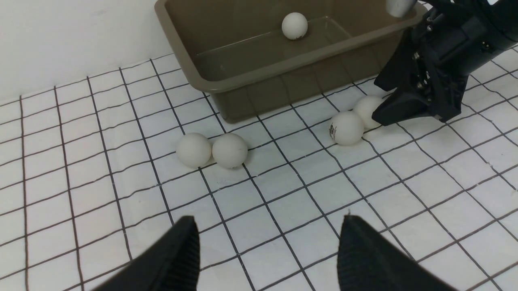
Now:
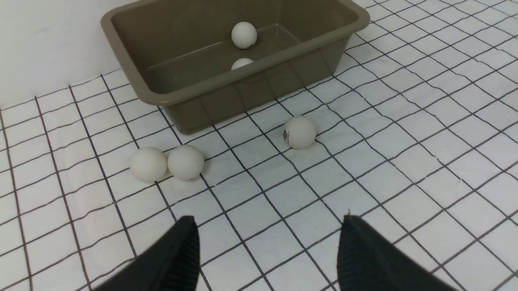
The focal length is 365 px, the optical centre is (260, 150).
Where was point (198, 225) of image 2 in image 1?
[239, 214]
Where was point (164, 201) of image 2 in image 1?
[206, 187]
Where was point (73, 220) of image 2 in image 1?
[119, 198]
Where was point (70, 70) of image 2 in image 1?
[122, 53]
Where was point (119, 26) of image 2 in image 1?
[172, 13]
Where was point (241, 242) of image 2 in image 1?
[281, 235]
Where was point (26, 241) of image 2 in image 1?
[75, 215]
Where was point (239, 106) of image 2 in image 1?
[284, 98]
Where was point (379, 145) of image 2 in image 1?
[429, 147]
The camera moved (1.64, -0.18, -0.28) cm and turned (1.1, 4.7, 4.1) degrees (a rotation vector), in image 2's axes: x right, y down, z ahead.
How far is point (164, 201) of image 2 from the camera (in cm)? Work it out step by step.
Match in image 1: (206, 187)
Lens distortion: small
Corrected for the turn = (206, 187) rotated by (-1.1, -4.7, -4.1) degrees = (178, 200)
Shift in x = 178 − 164 = 14 px
Pixels from centre = 178 − 260 = -82 px
Depth = (focal length × move right − pixels from centre × move ahead) ÷ shift = (365 × 1.64 − (-82) × (-0.28)) ÷ 14 = (598.6 − 22.96) ÷ 14 = 575.64 ÷ 14 = 41.1 cm
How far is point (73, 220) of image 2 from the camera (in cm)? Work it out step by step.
Match in image 1: (119, 198)
Lens distortion: small
Corrected for the turn = (119, 198) rotated by (-1.1, -4.7, -4.1) degrees = (87, 218)
Shift in x = 87 − 73 = 14 px
Pixels from centre = 87 − 260 = -173 px
Depth = (focal length × move right − pixels from centre × move ahead) ÷ shift = (365 × 1.64 − (-173) × (-0.28)) ÷ 14 = (598.6 − 48.44) ÷ 14 = 550.16 ÷ 14 = 39.3 cm
